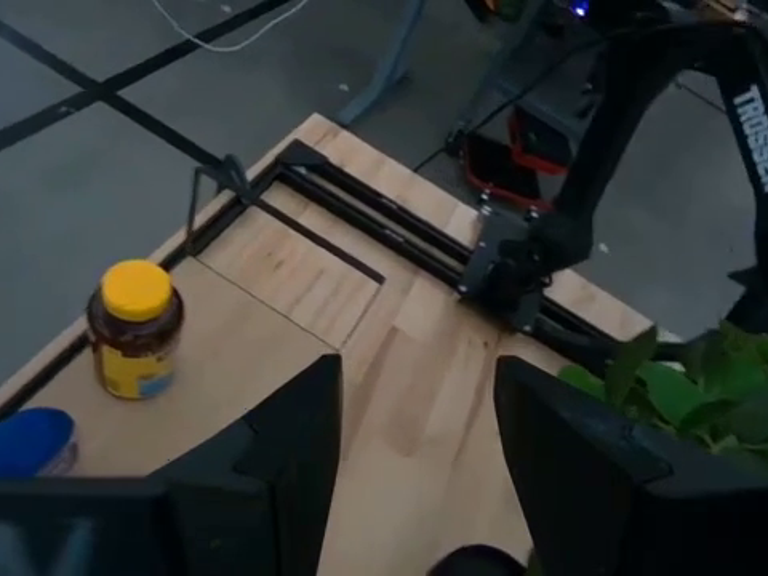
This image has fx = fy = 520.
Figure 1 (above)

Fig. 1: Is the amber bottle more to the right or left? left
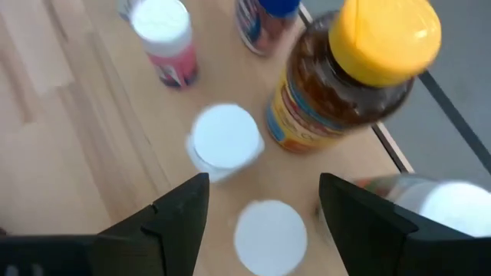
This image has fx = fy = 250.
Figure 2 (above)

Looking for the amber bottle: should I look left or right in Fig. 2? right
